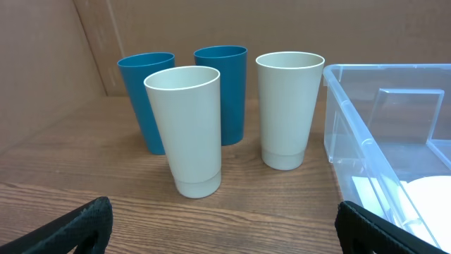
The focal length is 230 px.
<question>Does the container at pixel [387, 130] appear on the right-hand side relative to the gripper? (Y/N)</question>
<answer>Y.</answer>
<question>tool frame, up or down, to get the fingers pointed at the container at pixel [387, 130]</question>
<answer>Down.</answer>
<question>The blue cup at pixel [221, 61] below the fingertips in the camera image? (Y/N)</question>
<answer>N.</answer>
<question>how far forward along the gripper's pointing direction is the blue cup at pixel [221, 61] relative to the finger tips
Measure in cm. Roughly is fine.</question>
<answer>29 cm.</answer>
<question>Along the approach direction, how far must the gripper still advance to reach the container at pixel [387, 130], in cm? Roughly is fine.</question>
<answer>29 cm.</answer>
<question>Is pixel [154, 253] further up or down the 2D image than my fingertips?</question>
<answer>Down.</answer>
